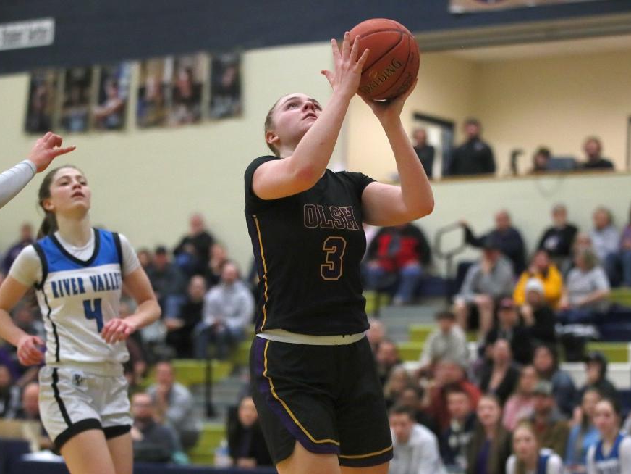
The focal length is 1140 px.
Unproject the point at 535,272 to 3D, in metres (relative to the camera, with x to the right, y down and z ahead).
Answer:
(2.58, 0.41, 13.34)

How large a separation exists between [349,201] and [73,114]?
49.6 ft

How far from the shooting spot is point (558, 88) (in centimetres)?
1882

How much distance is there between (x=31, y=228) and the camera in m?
18.2

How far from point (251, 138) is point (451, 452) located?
26.2ft

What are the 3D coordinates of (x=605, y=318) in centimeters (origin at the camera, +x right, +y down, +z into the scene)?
(338, 95, 1327)

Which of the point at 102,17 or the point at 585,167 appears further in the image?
the point at 102,17

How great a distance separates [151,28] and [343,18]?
3505 mm

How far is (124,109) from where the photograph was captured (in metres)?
18.5

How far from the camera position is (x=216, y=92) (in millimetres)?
17656

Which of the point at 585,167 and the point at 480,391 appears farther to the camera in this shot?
the point at 585,167

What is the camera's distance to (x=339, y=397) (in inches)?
166

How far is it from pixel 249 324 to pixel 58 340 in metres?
9.85

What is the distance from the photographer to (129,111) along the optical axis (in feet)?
60.4

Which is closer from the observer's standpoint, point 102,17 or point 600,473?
point 600,473

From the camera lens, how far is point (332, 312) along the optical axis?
4.19 m

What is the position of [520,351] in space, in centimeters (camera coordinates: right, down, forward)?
(213, 119, 1184)

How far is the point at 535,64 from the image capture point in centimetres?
1886

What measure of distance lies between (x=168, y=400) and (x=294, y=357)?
8454mm

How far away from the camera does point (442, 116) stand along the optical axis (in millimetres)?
18544

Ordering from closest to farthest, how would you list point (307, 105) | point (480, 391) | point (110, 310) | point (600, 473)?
point (307, 105) → point (110, 310) → point (600, 473) → point (480, 391)

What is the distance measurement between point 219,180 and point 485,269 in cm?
523

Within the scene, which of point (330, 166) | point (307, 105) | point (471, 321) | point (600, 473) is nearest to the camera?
point (307, 105)
